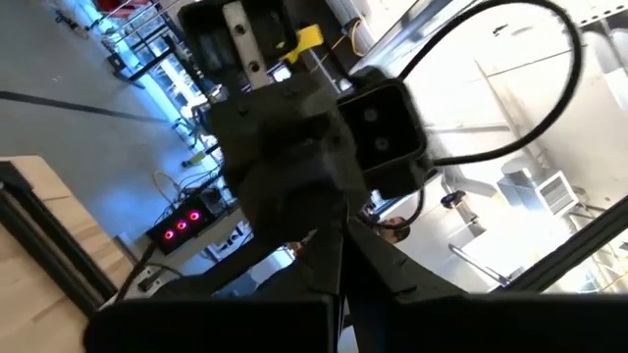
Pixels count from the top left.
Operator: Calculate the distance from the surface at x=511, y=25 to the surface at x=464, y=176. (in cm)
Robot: 222.5 centimetres
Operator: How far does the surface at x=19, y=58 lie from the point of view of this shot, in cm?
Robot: 243.0 centimetres
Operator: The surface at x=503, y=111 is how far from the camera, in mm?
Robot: 2903 millimetres
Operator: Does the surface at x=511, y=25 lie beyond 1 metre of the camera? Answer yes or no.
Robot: Yes
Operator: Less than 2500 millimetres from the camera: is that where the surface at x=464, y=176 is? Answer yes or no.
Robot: No
